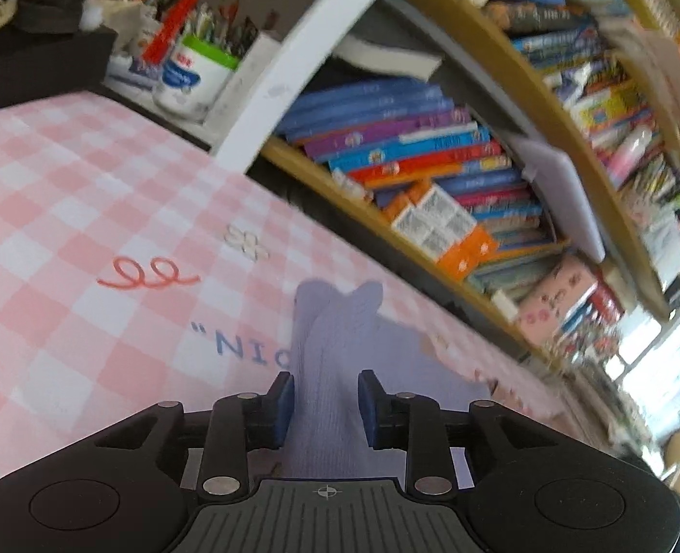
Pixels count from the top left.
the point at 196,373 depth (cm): 15.0
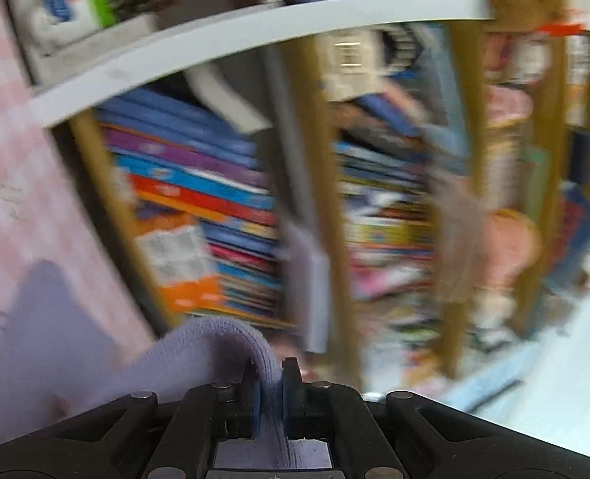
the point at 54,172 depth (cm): 32.7
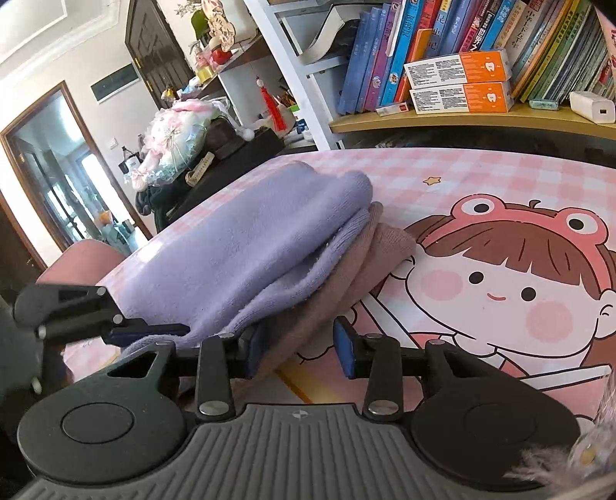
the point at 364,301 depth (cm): 18.3
